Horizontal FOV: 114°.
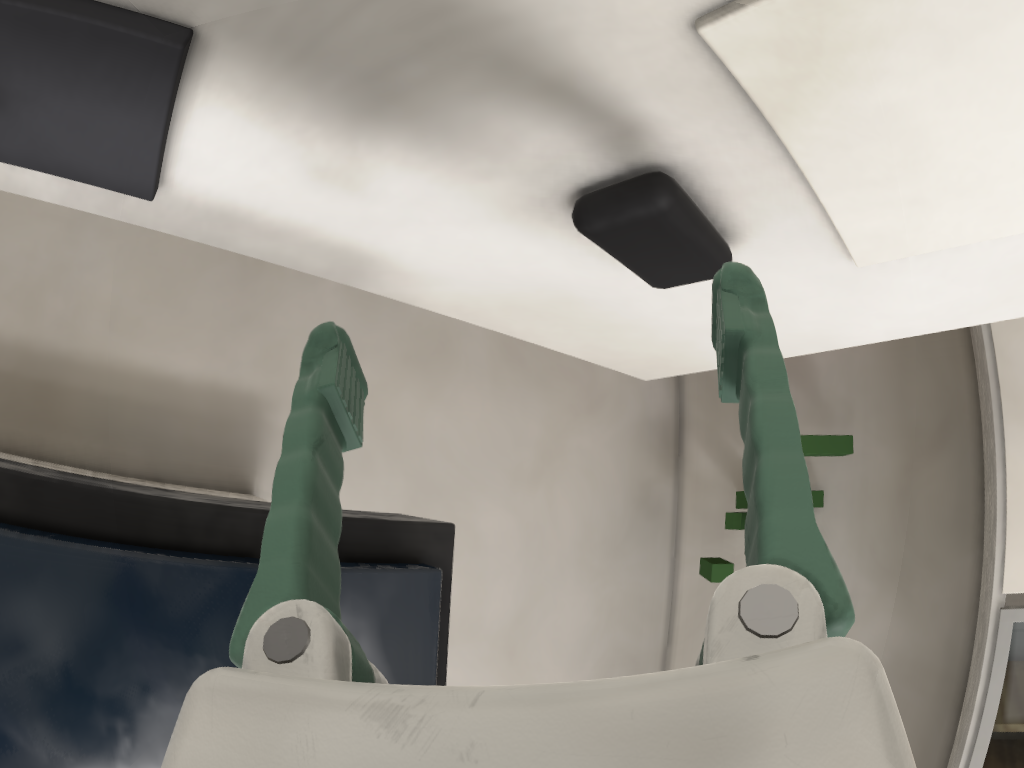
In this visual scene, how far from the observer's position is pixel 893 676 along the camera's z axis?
1.010 meters

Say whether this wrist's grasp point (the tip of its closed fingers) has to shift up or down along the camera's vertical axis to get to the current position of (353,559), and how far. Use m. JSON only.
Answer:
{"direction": "down", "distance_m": 0.097}

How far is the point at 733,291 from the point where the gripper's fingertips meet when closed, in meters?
0.069

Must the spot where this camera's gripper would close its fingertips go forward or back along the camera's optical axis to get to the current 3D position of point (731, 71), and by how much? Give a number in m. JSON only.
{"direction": "back", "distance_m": 0.026}

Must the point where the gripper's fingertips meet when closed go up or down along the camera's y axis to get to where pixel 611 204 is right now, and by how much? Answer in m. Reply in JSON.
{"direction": "up", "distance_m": 0.067}

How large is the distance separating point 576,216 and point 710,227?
0.073 m

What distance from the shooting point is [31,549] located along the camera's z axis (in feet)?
0.370

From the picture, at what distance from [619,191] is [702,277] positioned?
0.284 feet

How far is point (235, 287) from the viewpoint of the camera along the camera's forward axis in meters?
0.873

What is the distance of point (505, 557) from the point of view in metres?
1.213

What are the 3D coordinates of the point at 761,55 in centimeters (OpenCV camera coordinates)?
(8.7, -11.4, 13.9)

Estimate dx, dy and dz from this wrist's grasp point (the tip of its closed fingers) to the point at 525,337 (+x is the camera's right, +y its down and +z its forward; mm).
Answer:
(7, -27, 329)

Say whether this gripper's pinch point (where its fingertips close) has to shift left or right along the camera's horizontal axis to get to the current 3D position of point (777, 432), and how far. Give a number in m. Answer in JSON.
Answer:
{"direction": "right", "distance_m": 0.049}

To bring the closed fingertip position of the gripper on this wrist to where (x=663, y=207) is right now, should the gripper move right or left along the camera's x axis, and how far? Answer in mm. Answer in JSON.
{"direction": "right", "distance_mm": 64}

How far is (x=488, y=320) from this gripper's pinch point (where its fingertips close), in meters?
0.290

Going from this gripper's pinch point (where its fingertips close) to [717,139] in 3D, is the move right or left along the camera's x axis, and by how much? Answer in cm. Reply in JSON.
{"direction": "right", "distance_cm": 8.5}

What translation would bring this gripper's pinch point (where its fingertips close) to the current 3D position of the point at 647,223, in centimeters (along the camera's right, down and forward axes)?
(5.9, -5.8, 5.7)

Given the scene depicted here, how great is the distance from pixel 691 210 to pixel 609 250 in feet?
0.166

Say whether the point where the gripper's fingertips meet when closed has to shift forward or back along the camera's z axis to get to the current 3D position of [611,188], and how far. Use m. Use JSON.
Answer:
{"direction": "forward", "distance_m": 0.059}

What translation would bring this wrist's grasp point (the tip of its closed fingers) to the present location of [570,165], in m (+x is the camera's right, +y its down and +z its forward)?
(0.022, -0.086, 0.056)
